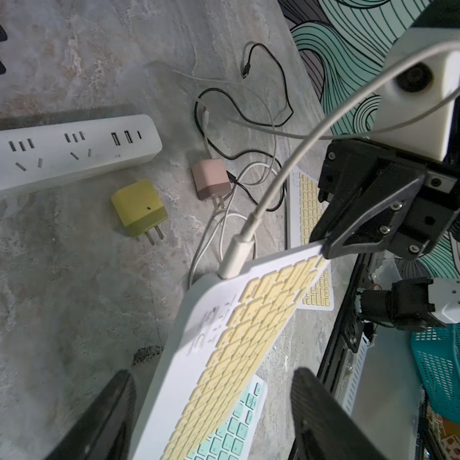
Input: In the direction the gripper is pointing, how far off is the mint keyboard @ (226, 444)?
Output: 10.8 centimetres more.
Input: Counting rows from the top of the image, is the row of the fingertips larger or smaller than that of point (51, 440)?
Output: The row number is smaller for the fingertips.
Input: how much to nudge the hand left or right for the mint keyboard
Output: Probably 1.7 centimetres right.
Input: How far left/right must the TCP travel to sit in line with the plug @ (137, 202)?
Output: 7.5 centimetres left, approximately.
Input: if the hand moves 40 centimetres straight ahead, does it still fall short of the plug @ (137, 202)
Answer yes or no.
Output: No.
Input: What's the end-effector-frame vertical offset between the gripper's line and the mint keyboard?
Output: About 26.4 centimetres down.
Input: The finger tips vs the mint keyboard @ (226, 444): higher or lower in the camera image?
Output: In the camera image, the finger tips appear higher than the mint keyboard @ (226, 444).
